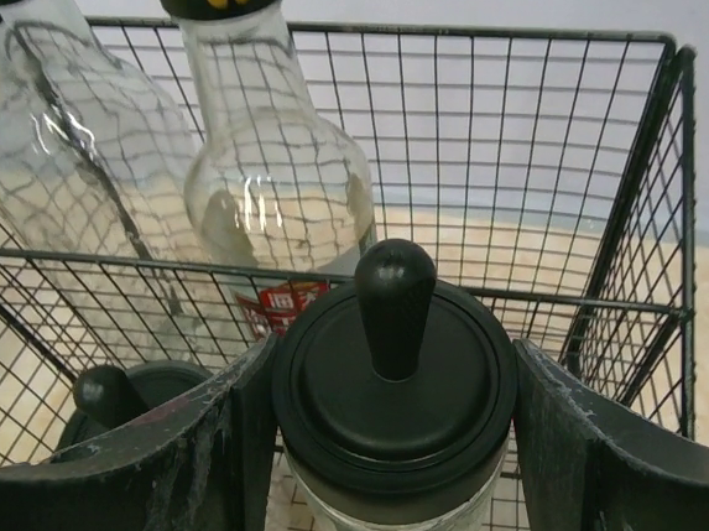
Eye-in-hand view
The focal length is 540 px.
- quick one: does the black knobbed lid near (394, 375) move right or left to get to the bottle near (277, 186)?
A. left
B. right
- A
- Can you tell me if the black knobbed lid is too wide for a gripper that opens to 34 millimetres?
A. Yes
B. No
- A
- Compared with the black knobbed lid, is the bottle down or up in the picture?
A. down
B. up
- B
